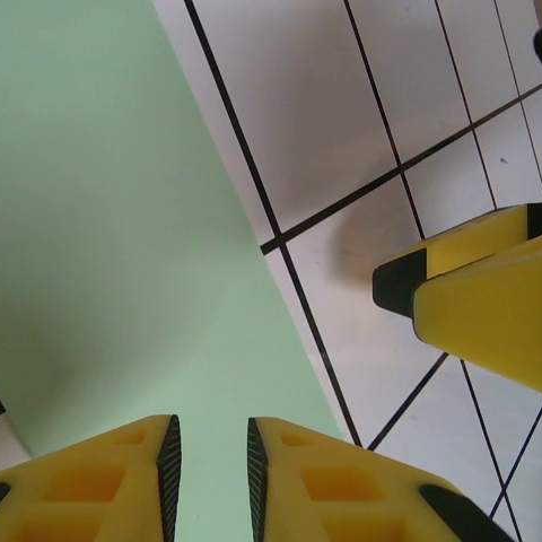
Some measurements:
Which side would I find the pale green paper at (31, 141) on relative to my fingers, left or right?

left

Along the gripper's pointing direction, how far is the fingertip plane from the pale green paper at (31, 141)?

around 5.2 centimeters

